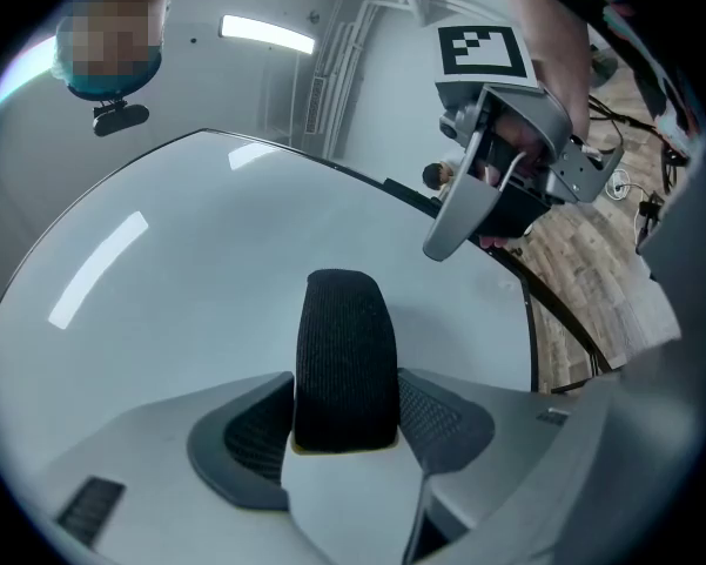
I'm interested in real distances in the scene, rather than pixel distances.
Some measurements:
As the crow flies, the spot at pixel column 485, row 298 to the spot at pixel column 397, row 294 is 13.6 cm.
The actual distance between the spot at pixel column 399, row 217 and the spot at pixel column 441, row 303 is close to 13.8 cm.
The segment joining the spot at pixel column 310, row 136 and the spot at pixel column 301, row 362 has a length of 367.6 cm.
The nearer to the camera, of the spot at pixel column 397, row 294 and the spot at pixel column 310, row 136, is the spot at pixel column 397, row 294.
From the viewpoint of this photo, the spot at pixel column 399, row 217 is 24.7 cm away.
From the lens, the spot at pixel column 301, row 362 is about 9.8 cm away.
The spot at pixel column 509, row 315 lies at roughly 20.1 cm from the camera.
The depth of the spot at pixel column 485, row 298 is 20.3 cm.
